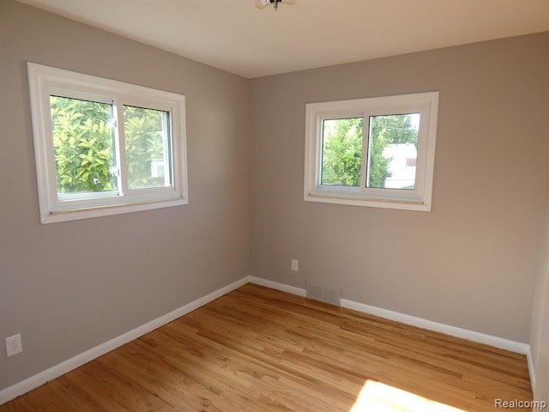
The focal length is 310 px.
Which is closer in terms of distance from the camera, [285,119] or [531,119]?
[531,119]

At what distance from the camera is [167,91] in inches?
106

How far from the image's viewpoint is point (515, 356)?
240cm

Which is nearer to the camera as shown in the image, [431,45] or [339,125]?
[431,45]

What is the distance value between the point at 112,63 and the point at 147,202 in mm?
1081

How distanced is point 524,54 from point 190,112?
106 inches

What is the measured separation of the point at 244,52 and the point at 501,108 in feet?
6.86

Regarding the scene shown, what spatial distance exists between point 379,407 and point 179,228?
2.11m

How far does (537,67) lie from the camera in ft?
7.25

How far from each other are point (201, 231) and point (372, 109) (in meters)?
2.05

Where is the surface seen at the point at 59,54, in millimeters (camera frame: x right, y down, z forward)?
(-1389, -979, 2002)

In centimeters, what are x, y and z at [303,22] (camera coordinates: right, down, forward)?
(19, -122, 206)

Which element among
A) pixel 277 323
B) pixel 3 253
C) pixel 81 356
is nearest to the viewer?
pixel 3 253

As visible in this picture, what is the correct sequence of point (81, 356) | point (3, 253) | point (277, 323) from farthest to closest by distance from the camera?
point (277, 323), point (81, 356), point (3, 253)

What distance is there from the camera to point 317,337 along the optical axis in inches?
104

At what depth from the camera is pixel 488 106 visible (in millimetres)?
2383

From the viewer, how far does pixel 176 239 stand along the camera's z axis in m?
2.90

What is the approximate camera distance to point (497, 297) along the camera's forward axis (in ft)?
8.16

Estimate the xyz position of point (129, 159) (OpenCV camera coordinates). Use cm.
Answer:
(-118, -38, 251)

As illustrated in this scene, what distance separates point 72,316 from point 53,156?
1111mm

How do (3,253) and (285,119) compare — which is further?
(285,119)

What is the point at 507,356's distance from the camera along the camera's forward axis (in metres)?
2.40

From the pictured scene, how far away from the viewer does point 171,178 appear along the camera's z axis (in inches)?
114
